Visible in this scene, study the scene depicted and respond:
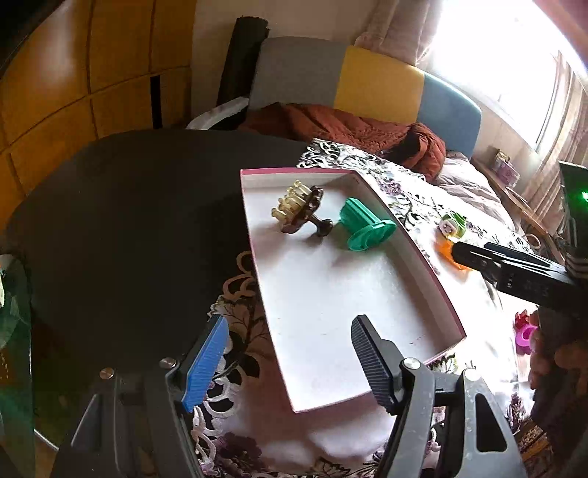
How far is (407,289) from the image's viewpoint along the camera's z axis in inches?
9.31

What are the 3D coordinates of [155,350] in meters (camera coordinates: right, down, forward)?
(-0.117, 0.082, 0.160)

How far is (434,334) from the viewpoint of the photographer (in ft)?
0.661

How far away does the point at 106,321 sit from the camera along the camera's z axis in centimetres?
16.4

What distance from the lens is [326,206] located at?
1.032ft

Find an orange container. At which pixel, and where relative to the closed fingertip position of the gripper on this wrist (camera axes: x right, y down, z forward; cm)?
(447, 248), offset (24.9, -4.8, 16.2)

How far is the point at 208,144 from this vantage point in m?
0.425

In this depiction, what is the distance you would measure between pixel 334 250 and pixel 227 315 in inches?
5.53

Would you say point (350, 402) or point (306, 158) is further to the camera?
point (306, 158)

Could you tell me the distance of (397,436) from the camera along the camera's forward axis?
4.1cm

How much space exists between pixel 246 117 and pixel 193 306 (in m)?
0.980

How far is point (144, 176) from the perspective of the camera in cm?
32.8

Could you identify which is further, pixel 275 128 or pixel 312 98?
pixel 312 98

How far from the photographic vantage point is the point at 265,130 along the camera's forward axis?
28.54 inches

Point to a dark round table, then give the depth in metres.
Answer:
(128, 220), 0.253 metres

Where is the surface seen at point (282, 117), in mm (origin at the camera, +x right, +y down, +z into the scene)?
(-26, -501, 705)

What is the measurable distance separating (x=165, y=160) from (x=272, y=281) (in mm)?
345

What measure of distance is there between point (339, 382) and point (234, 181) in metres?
0.310

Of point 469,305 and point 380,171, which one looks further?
point 380,171
